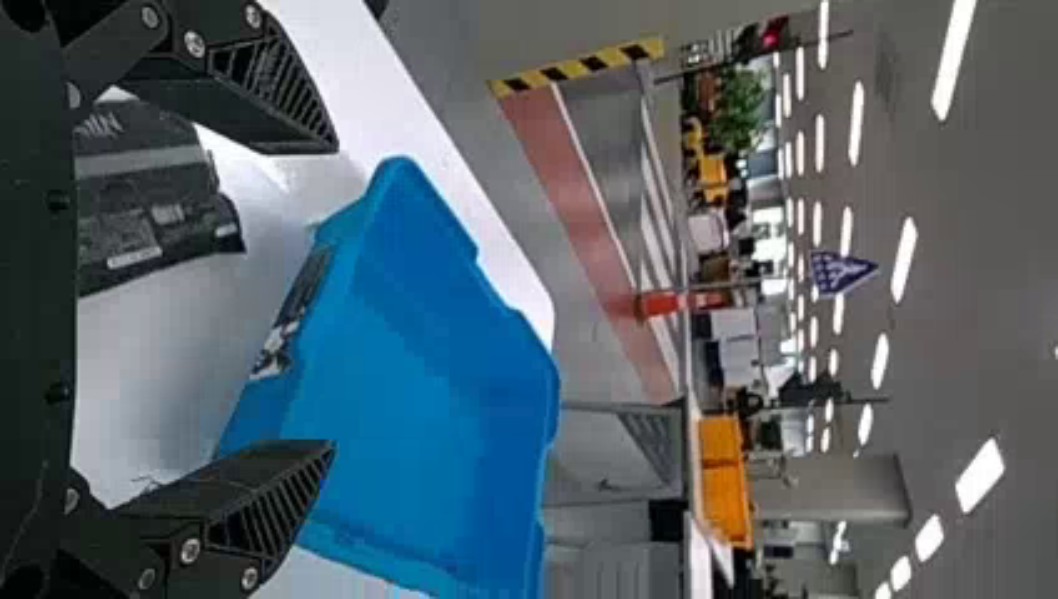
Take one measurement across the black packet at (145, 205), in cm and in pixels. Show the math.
Real span ≈ 7.7 cm
Endpoints: (116, 104), (163, 267)
Apparent span = sqrt((163 - 116)^2 + (267 - 104)^2) = 170 px
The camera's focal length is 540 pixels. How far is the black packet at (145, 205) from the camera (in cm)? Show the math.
Depth = focal length * real span / apparent span = 540 * 7.7 / 170 = 24.5 cm
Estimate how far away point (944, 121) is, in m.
4.237
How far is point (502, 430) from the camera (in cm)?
55.8
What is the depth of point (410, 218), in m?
0.395
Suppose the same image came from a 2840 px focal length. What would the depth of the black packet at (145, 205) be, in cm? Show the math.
Depth = focal length * real span / apparent span = 2840 * 7.7 / 170 = 128.6 cm
